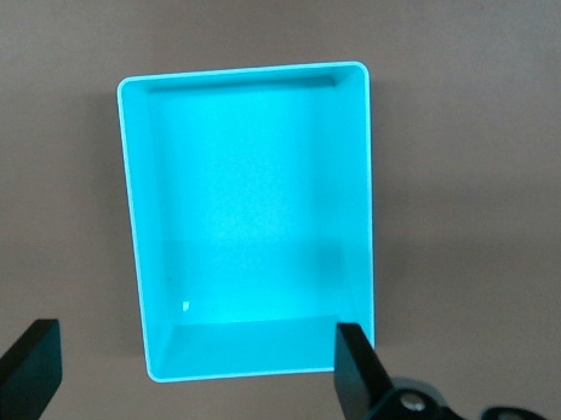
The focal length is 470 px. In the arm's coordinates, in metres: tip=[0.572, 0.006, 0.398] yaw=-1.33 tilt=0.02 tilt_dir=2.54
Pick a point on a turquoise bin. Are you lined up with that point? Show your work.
Turquoise bin: pixel (247, 160)
Spot straight below the gripper: (224, 169)
Offset right in the image ≈ 0.027 m
Offset up in the image ≈ 0.011 m
Image right, in the arm's axes = (cos(yaw), sin(yaw)) = (cos(-1.33), sin(-1.33)) = (0.238, -0.971)
Image up, in the arm's axes = (-sin(yaw), cos(yaw)) = (0.971, 0.238)
Move = offset right × image right + offset up × image up = 0.027 × (0.238, -0.971) + 0.011 × (0.971, 0.238) = (0.017, -0.024) m
New position = tip + move = (0.572, 0.006) + (0.017, -0.024) = (0.589, -0.018) m
Length of the move = √(0.017² + (-0.024)²) = 0.029 m
Lined up (within 0.02 m)? 0.029 ≥ 0.02, so no
